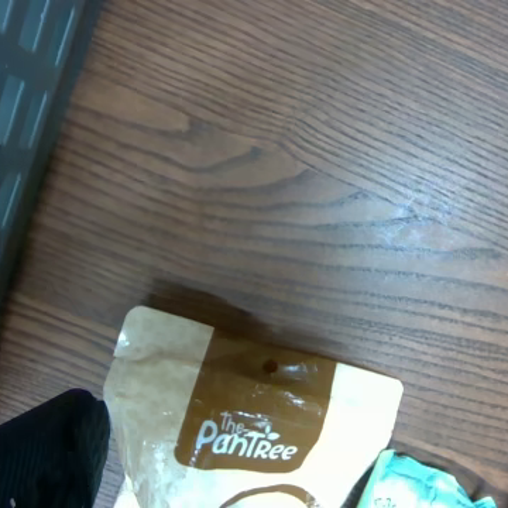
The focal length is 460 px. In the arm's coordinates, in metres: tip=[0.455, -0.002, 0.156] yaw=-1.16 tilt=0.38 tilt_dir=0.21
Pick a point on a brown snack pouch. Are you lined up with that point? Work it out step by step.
Brown snack pouch: pixel (253, 422)
Spot straight below the gripper: (294, 292)
Gap right in the picture: about -0.021 m
Gap up in the picture: about -0.061 m
Picture right, in the arm's axes = (cos(yaw), sin(yaw)) = (cos(-1.16), sin(-1.16)) = (0.399, -0.917)
Picture up, in the arm's axes = (-sin(yaw), cos(yaw)) = (0.917, 0.399)
Move = gap right * picture right + gap up * picture up = -0.021 * (0.399, -0.917) + (-0.061) * (0.917, 0.399) = (-0.064, -0.005) m
Goal = tip + move = (0.455, -0.002) + (-0.064, -0.005) = (0.391, -0.007) m
Distance to move = sqrt((-0.064)^2 + (-0.005)^2) = 0.064 m
Lined up (within 0.02 m)? 0.064 >= 0.02, so no
